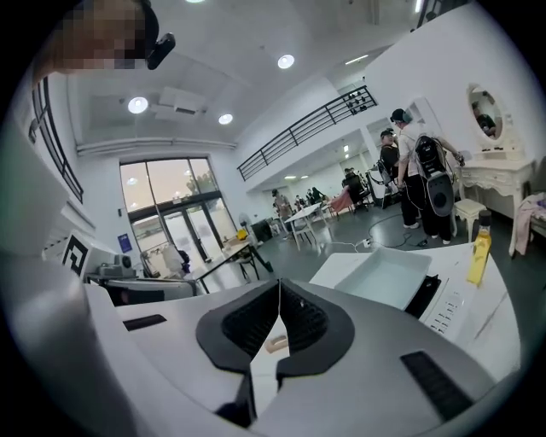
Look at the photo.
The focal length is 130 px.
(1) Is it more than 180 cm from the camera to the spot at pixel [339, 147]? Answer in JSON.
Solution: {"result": true}
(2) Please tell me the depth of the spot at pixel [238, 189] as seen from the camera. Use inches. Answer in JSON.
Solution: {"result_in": 216.5}
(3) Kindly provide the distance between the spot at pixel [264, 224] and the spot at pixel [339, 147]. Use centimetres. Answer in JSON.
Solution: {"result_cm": 424.2}
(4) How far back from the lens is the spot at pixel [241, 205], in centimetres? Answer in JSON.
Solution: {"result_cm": 541.5}
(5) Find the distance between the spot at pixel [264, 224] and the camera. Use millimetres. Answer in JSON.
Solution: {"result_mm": 5208}
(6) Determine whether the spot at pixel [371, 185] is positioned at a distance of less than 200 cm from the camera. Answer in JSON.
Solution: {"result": false}
